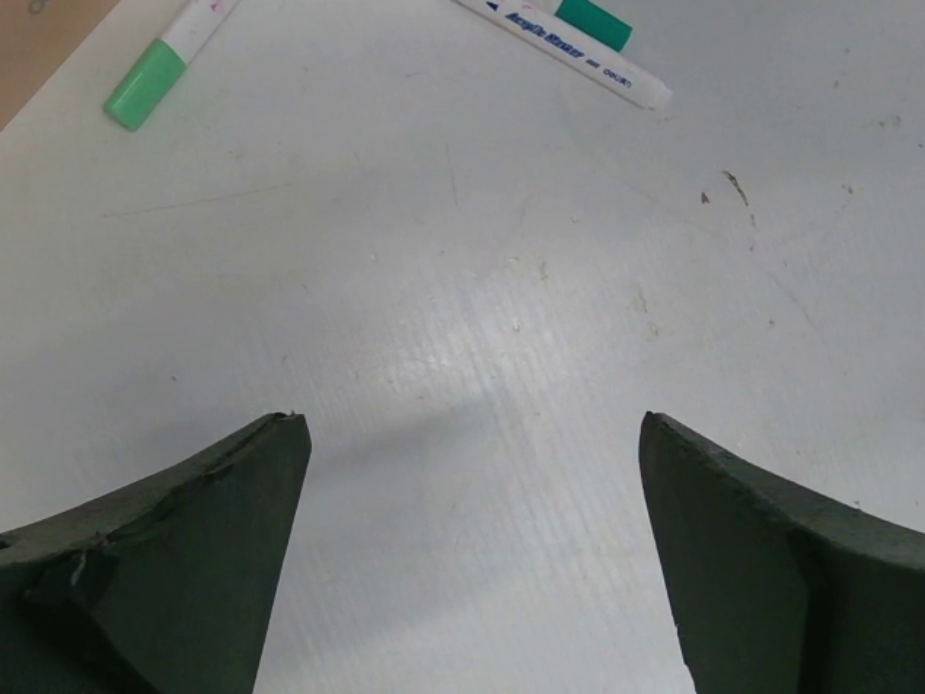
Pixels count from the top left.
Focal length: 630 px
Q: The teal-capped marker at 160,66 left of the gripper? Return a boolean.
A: true
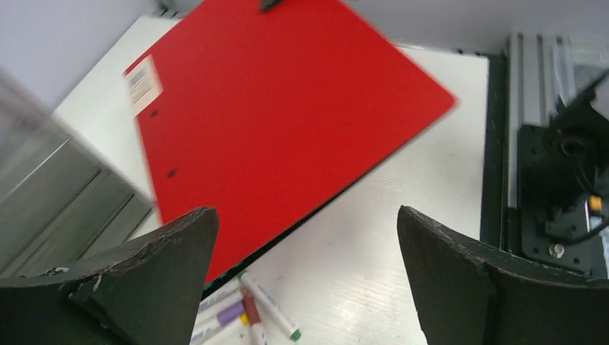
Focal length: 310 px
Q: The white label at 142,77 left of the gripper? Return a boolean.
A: true
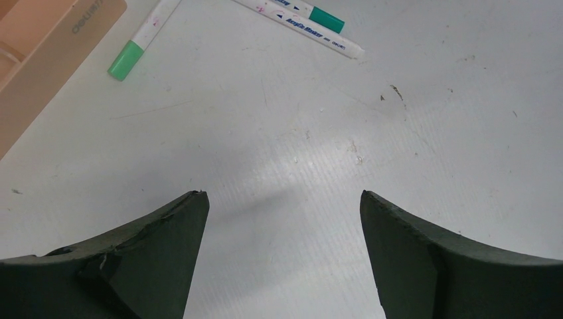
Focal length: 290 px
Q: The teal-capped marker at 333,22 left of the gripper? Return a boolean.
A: false
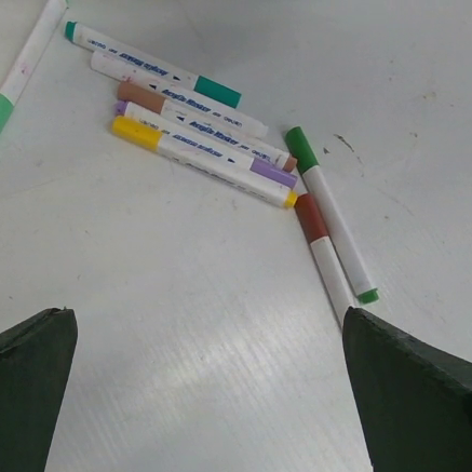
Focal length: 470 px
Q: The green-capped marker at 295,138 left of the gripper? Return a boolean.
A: false
